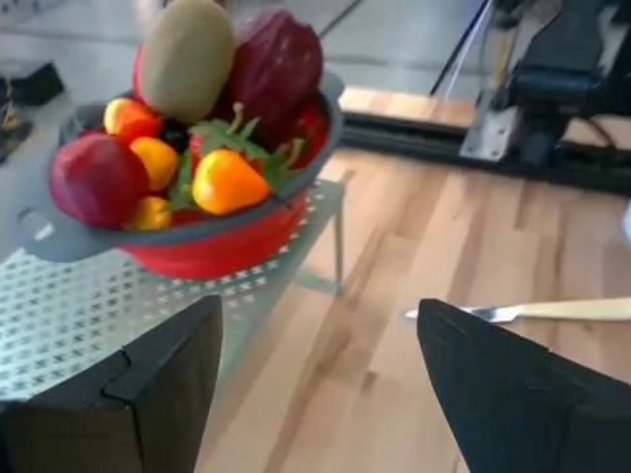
Operator: I need to know: is the red colander at [203, 242] over 0.1 meters from the camera?
Robot: Yes.
Operator: Please identify which of point [550, 270] and point [480, 153] is nearest the camera.
Robot: point [550, 270]
Operator: What is the distance between the camera and point [498, 134] in metres?
Robot: 0.588
Operator: Give me the depth of point [326, 389]. Use metres.
Robot: 0.370
Operator: From where this photo was taken, how far away is point [417, 166] in metres?
Robot: 0.589
Operator: Judging by depth only, is point [37, 36] nearer to the viewer than point [623, 122]?
Robot: No.
Operator: How far off is the red colander at [203, 242] from point [550, 270] in metres?
Robot: 0.372
